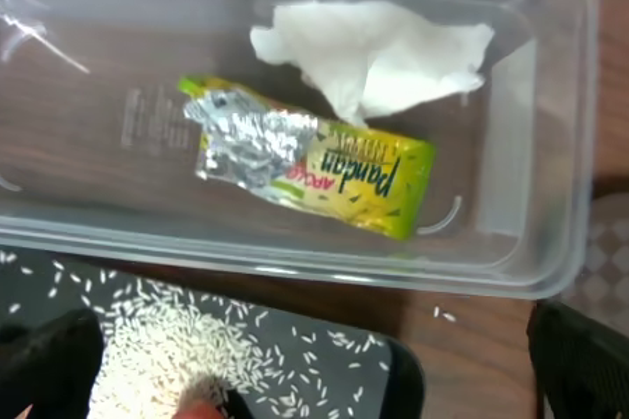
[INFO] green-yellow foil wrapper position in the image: (313, 159)
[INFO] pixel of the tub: (77, 0)
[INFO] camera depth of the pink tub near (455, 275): Can't see any pink tub
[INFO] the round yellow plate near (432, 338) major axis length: Can't see any round yellow plate
